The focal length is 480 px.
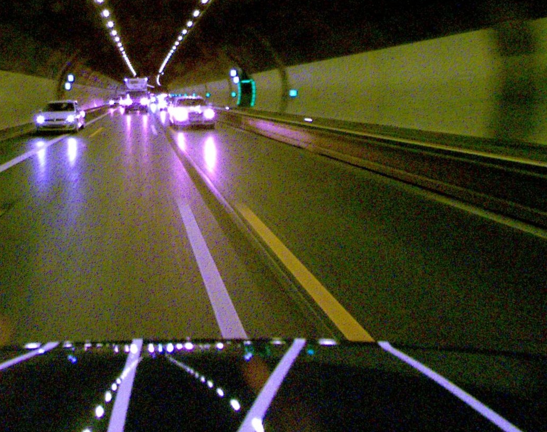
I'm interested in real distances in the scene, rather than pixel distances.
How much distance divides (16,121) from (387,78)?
18532mm

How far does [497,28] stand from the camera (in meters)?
13.9

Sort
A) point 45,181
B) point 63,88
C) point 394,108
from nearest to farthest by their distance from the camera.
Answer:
point 45,181 < point 394,108 < point 63,88

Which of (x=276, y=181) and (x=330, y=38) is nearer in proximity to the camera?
(x=276, y=181)

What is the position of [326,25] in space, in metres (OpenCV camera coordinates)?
(2.39, -8.56, 22.14)

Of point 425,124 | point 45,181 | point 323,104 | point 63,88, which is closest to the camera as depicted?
point 45,181

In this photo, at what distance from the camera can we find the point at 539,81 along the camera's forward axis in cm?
1332

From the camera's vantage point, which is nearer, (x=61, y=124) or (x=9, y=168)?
(x=9, y=168)

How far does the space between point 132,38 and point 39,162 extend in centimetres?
4144

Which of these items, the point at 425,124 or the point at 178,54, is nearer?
the point at 425,124

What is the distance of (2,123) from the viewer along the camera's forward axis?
21014 millimetres

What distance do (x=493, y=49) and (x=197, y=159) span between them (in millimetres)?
8692

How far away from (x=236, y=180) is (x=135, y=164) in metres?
3.07

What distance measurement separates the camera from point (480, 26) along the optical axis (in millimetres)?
14422

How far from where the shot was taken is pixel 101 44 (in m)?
40.6

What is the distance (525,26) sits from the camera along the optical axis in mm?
13067

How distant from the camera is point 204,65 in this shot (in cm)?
6004

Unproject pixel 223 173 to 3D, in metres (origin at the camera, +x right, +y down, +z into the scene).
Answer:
(-1.04, -0.79, 9.82)

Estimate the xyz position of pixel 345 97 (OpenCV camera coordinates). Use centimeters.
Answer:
(318, -552, 2379)

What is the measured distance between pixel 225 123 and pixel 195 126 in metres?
2.01

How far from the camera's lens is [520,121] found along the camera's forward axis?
1398 centimetres

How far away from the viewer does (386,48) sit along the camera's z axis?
19.2 m

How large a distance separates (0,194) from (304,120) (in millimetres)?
19077
